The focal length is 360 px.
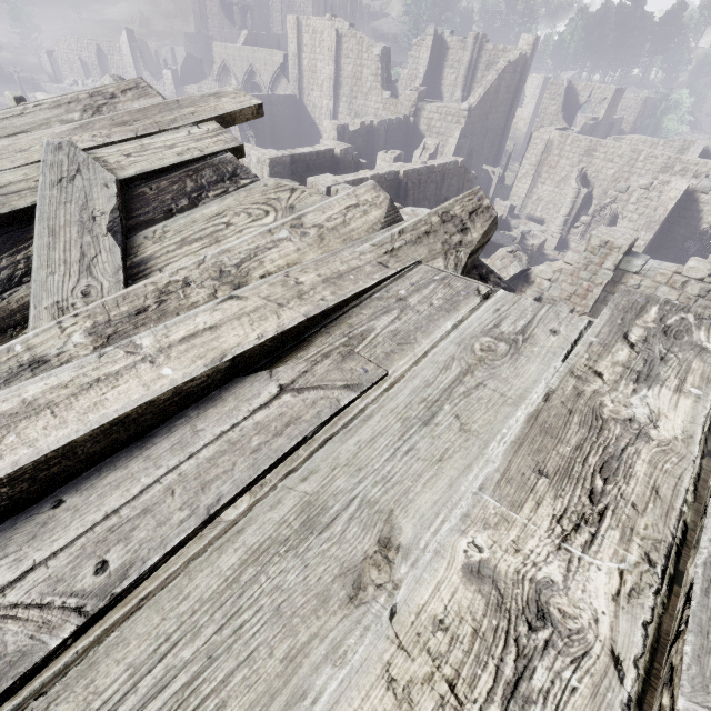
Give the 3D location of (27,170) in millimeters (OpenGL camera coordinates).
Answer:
(-2756, 1553, -2984)

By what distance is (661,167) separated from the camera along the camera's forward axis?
2405 cm

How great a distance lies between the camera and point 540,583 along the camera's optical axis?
3.48 feet

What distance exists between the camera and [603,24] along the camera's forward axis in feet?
257

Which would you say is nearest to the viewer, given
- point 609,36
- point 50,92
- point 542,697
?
point 542,697

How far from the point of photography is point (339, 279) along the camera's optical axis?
2.39 meters

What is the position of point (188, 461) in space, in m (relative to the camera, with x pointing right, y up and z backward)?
(-0.67, -0.43, -1.43)

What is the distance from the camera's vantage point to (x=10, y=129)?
338 centimetres

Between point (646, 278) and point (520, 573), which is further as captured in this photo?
point (646, 278)

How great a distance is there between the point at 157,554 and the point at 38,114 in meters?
4.61

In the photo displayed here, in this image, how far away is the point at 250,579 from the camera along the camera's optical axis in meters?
1.13

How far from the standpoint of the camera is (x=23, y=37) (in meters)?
53.9

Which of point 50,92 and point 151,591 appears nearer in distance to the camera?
point 151,591

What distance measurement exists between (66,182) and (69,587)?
3144 mm

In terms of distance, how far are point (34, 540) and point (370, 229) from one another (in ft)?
9.59

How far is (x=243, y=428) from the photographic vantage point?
1.54 metres

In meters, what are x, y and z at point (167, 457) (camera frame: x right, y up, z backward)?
(-0.77, -0.42, -1.46)

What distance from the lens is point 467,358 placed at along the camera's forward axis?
6.08 feet

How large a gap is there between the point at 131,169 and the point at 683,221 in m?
29.4

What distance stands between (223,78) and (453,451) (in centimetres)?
5405

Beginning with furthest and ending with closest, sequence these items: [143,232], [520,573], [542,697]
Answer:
[143,232], [520,573], [542,697]

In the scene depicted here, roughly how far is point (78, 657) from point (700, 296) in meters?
16.5
